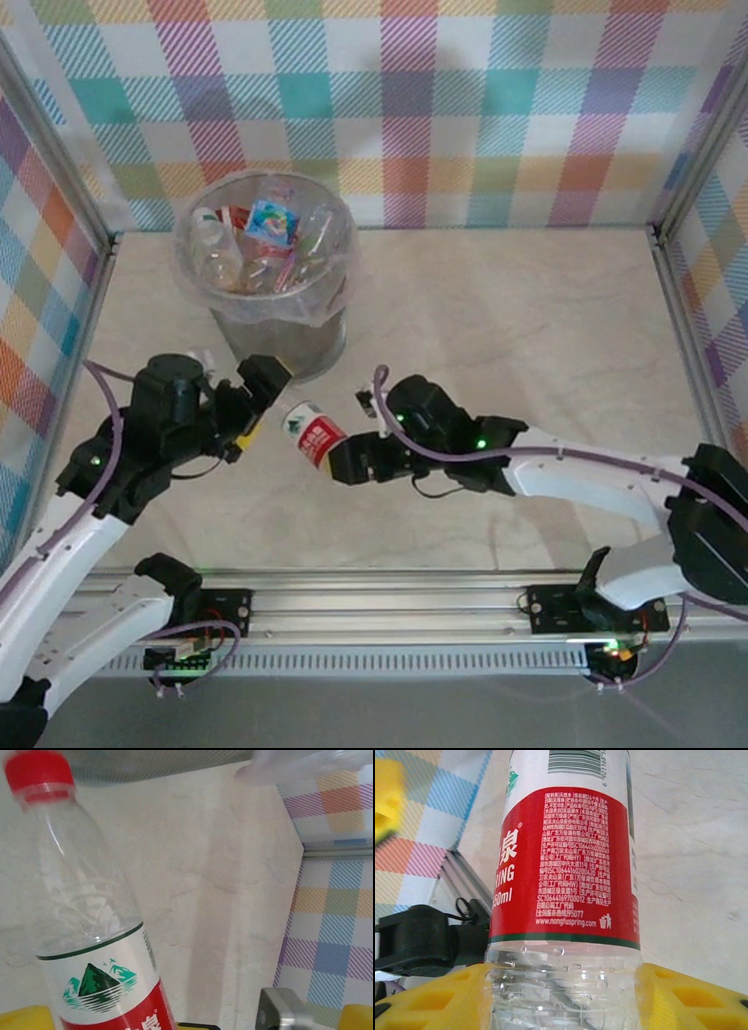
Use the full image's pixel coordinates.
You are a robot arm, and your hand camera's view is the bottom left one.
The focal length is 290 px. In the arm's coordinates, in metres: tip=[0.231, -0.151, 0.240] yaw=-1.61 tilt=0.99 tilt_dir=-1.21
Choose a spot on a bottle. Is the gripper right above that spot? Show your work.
Bottle: pixel (96, 955)
Where the gripper would land: (57, 972)
Offset right in the image ≈ 0.014 m
Offset up in the image ≈ 0.008 m
Image right, in the arm's axes = (cos(yaw), sin(yaw)) = (cos(-1.61), sin(-1.61)) = (-0.039, -0.999)
Image up, in the arm's axes = (-sin(yaw), cos(yaw)) = (0.999, -0.039)
Move = offset right * image right + offset up * image up = 0.014 * (-0.039, -0.999) + 0.008 * (0.999, -0.039) = (0.007, -0.014) m
New position = tip + move = (0.231, -0.151) + (0.007, -0.014) = (0.238, -0.165) m
Distance to move = sqrt(0.007^2 + (-0.014)^2) = 0.016 m
Lined up (within 0.02 m)? 0.016 < 0.02, so yes
